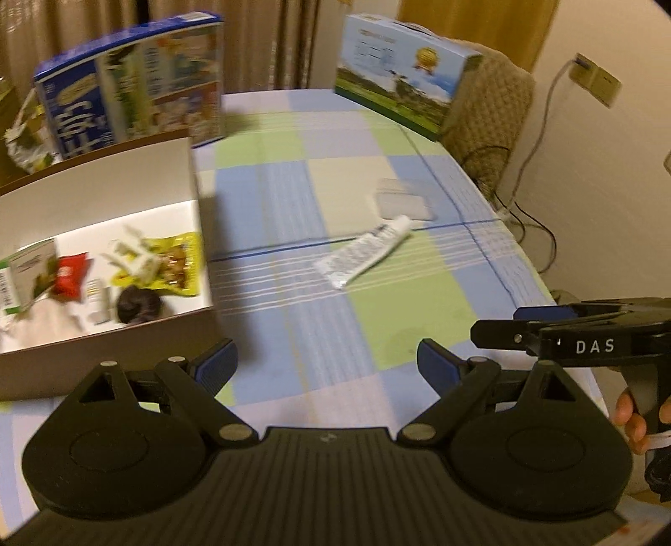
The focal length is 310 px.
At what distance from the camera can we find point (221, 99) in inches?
17.05

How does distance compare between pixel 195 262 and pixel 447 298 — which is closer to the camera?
pixel 195 262

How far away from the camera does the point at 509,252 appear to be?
1.415 ft

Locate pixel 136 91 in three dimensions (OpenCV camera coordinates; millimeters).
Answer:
(-266, -243, 324)

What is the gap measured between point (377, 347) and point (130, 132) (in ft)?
1.471

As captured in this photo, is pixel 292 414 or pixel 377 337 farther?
pixel 377 337

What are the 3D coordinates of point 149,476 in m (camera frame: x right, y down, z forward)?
(-0.033, 0.039, 0.041)

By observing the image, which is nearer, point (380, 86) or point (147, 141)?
point (147, 141)

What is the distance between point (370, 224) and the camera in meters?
0.423

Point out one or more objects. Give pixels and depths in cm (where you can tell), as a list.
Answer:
- box (126, 181): 32.8 cm
- small green-edged carton (29, 273)
- clear flat case (404, 203)

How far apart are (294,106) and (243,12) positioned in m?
1.018

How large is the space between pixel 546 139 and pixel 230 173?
2.950 ft

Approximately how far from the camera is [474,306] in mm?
363

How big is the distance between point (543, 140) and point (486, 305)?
739 mm

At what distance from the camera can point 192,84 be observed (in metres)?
0.377

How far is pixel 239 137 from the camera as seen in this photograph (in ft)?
1.662

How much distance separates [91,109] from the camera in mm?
292

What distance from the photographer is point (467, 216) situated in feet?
1.520
